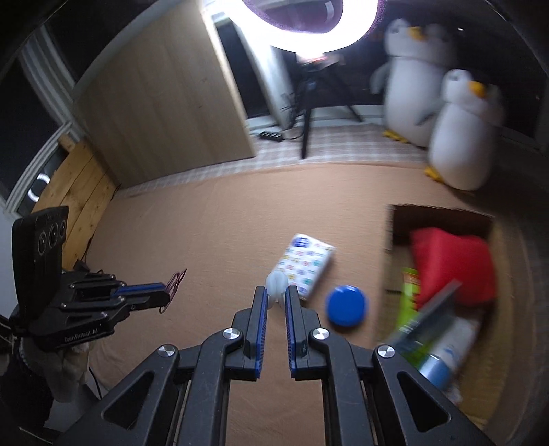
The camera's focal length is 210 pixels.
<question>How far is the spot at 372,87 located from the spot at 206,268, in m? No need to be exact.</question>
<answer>Approx. 0.49 m.</answer>
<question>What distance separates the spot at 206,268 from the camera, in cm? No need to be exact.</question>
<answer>Approx. 33 cm.</answer>
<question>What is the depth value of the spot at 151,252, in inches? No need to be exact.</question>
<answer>Approx. 16 in.</answer>
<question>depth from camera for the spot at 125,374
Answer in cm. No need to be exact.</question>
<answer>Approx. 27 cm.</answer>
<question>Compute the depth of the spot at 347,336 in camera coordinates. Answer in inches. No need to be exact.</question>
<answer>Approx. 9 in.</answer>
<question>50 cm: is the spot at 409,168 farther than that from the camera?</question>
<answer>No.</answer>
